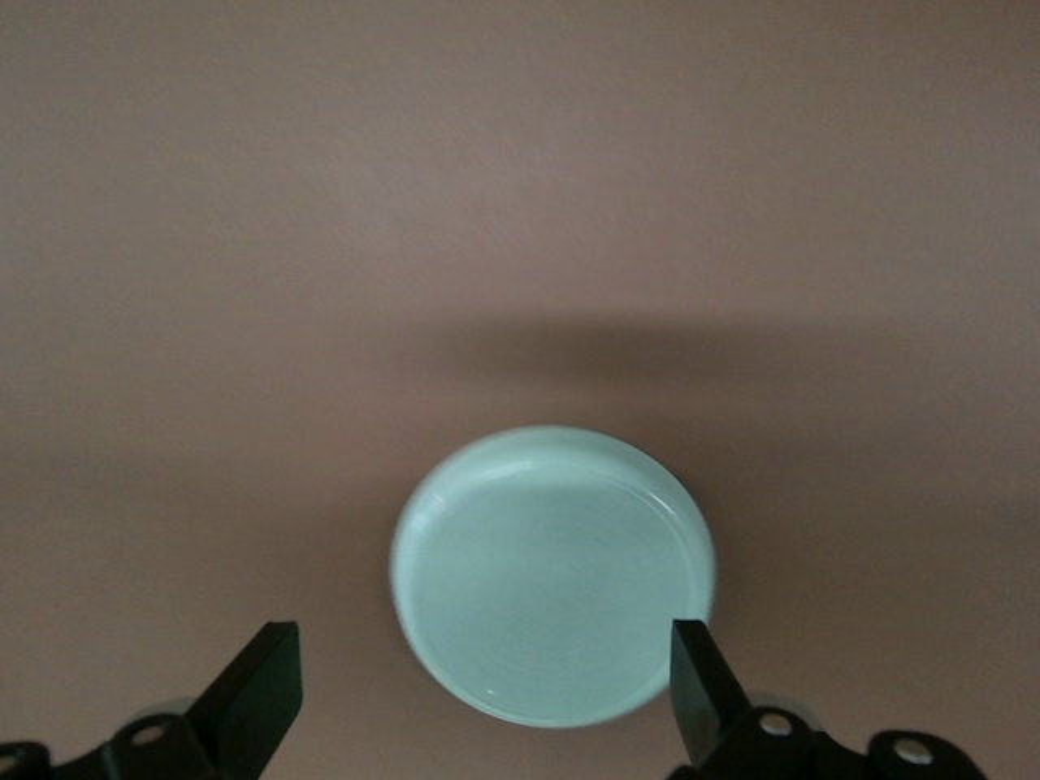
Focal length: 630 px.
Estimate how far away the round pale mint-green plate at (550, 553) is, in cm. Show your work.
Real size ≈ 17.9 cm
Opposite edges: (468, 702), (629, 446)
Apparent size = √((629 - 468)² + (702 - 446)²) = 302 px
Distance from the camera = focal length · real size / apparent size = 630 · 17.9 / 302 = 37.3 cm
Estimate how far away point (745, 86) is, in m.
0.297
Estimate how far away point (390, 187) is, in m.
0.312
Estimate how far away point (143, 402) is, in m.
0.343
